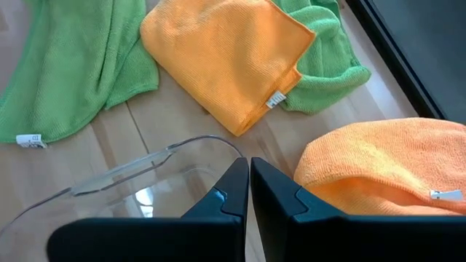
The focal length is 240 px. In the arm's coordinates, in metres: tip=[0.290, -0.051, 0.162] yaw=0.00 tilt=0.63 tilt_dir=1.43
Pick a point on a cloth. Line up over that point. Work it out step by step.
Cloth: at (228, 44)
Spot straight below the gripper: (225, 185)
Offset right in the picture ≈ 0.000 m
Offset up in the picture ≈ 0.161 m
Picture right, in the arm's axes = (cos(yaw), sin(yaw)) = (cos(0.00), sin(0.00)) = (1.000, 0.000)
Picture up, in the arm's axes = (-sin(yaw), cos(yaw)) = (0.000, 1.000)
Move = offset right × picture right + offset up × picture up = 0.000 × (1.000, 0.000) + 0.161 × (0.000, 1.000) = (0.000, 0.161) m
Goal = tip + move = (0.290, -0.051) + (0.000, 0.161) = (0.290, 0.110) m
Length of the move = √(0.000² + 0.161²) = 0.161 m
Already lined up (within 0.02 m)? 0.161 ≥ 0.02, so no
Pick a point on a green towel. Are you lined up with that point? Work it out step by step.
Green towel: at (86, 68)
Spot straight below the gripper: (225, 185)
Offset right in the picture ≈ -0.159 m
Offset up in the picture ≈ 0.126 m
Picture right, in the arm's axes = (cos(yaw), sin(yaw)) = (cos(0.00), sin(0.00)) = (1.000, 0.000)
Picture up, in the arm's axes = (-sin(yaw), cos(yaw)) = (0.000, 1.000)
Move = offset right × picture right + offset up × picture up = -0.159 × (1.000, 0.000) + 0.126 × (0.000, 1.000) = (-0.159, 0.126) m
Goal = tip + move = (0.290, -0.051) + (-0.159, 0.126) = (0.131, 0.075) m
Length of the move = √((-0.159)² + 0.126²) = 0.203 m
Lined up (within 0.02 m)? 0.203 ≥ 0.02, so no
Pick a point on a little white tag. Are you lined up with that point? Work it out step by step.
Little white tag: at (279, 97)
Spot straight below the gripper: (225, 185)
Offset right in the picture ≈ 0.058 m
Offset up in the picture ≈ 0.096 m
Picture right, in the arm's axes = (cos(yaw), sin(yaw)) = (cos(0.00), sin(0.00)) = (1.000, 0.000)
Picture up, in the arm's axes = (-sin(yaw), cos(yaw)) = (0.000, 1.000)
Move = offset right × picture right + offset up × picture up = 0.058 × (1.000, 0.000) + 0.096 × (0.000, 1.000) = (0.058, 0.096) m
Goal = tip + move = (0.290, -0.051) + (0.058, 0.096) = (0.348, 0.045) m
Length of the move = √(0.058² + 0.096²) = 0.112 m
Lined up (within 0.02 m)? 0.112 ≥ 0.02, so no
